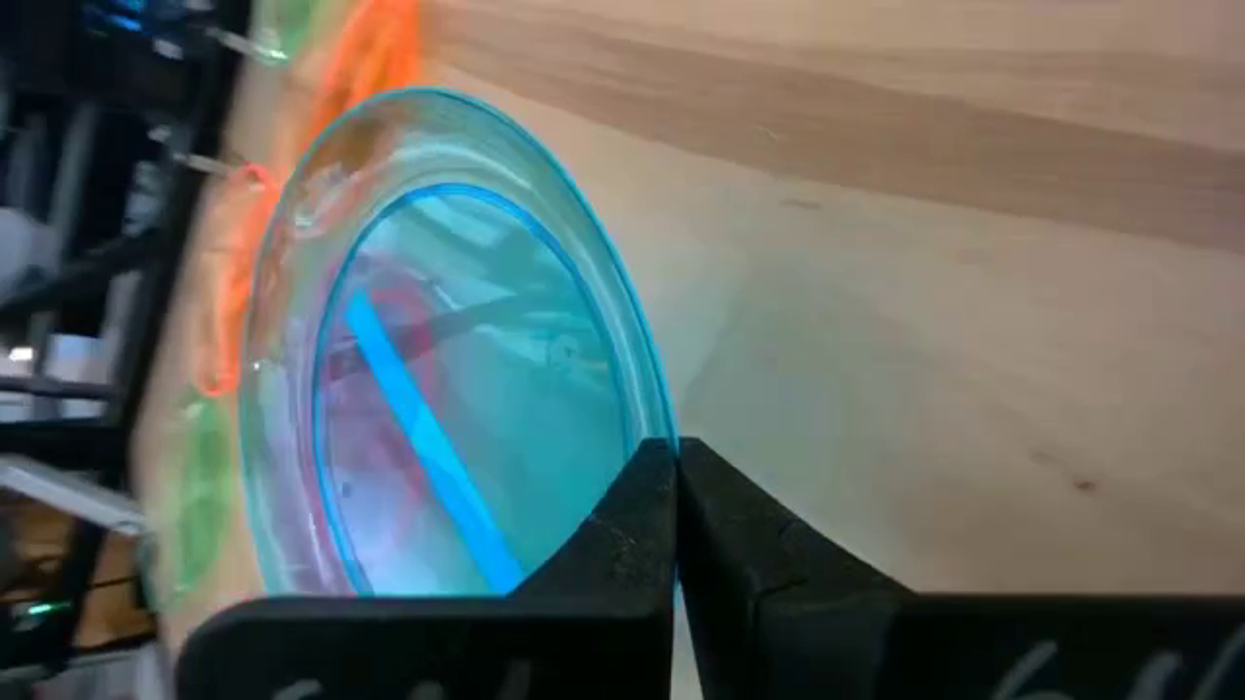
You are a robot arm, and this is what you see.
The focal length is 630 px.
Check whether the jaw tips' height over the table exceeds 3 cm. Yes
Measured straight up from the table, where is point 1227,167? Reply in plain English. It's 0.0 cm up.
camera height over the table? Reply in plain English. It's 13.6 cm up.
